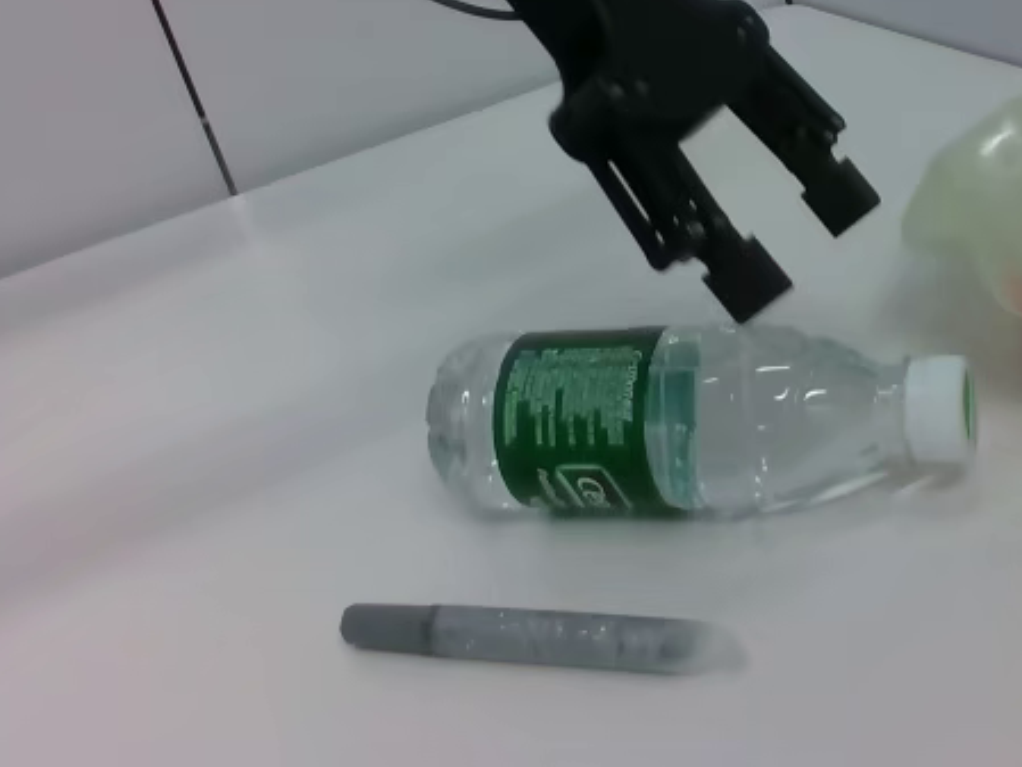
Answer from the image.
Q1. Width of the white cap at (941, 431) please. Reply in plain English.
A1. The true width of the white cap at (941, 431) is 0.8 inches.

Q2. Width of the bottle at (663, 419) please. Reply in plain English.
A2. The true width of the bottle at (663, 419) is 2.3 inches.

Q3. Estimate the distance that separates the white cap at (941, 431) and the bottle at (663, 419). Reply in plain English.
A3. The bottle at (663, 419) lies at a distance from the white cap at (941, 431) of about 3.3 inches.

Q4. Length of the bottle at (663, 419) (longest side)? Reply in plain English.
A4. In real life, the bottle at (663, 419) is about 7.0 inches long.

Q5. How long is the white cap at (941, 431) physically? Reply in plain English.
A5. The longest visible dimension of the white cap at (941, 431) is 1.2 inches.

